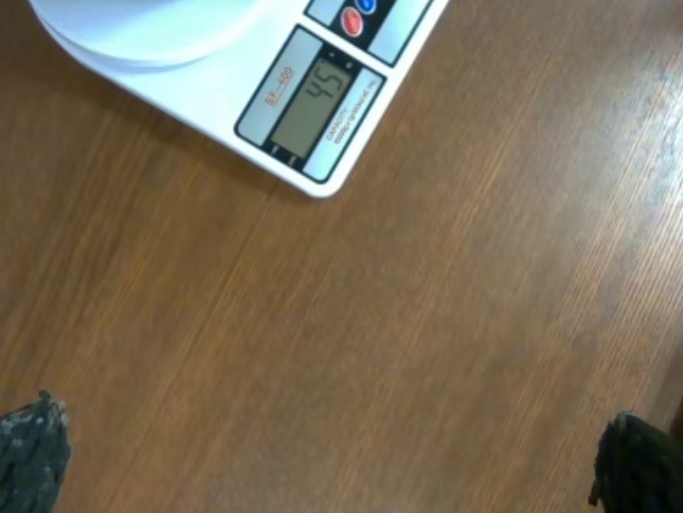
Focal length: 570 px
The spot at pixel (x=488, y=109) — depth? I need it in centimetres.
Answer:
31.5
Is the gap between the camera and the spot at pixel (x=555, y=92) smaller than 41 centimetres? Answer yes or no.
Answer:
Yes.
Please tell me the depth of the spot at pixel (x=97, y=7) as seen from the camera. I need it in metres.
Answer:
0.277
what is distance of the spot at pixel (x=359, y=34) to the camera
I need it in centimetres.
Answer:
30.0
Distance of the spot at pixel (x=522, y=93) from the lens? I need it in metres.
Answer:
0.315
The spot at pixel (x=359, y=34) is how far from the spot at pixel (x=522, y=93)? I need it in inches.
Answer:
3.8
